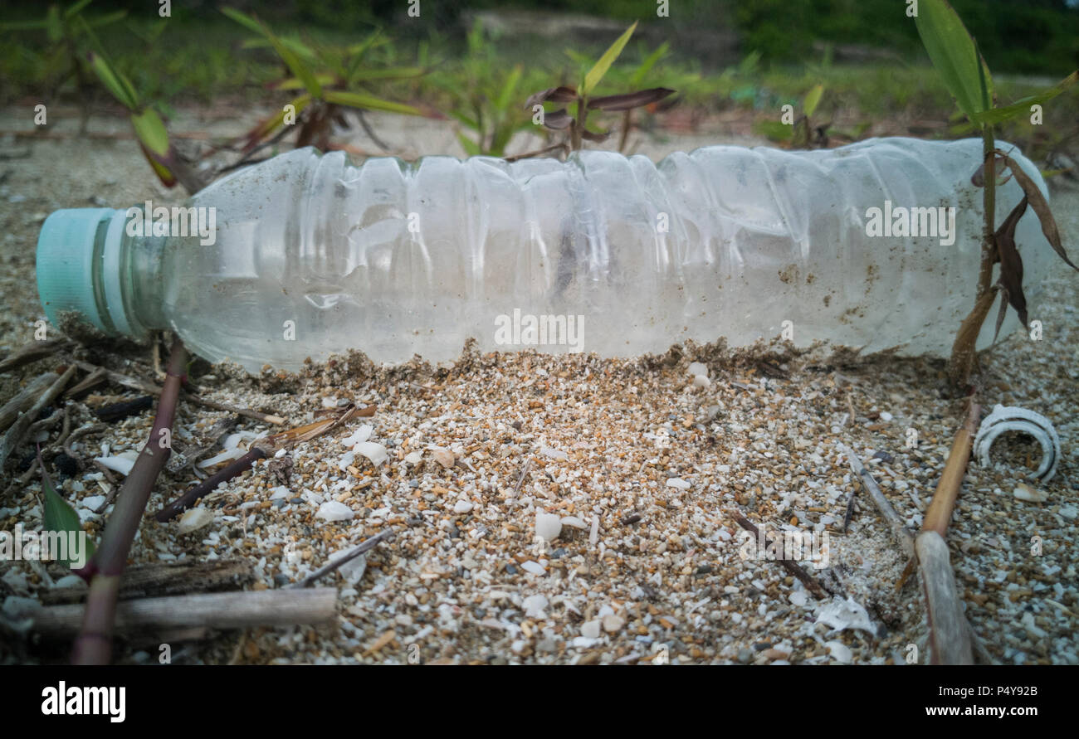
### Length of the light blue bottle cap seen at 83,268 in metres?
0.028 m

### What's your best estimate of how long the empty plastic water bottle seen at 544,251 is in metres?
0.246 m

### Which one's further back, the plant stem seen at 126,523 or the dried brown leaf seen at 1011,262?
the dried brown leaf

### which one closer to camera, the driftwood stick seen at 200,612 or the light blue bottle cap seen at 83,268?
the driftwood stick

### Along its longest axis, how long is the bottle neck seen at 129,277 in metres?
0.029 m

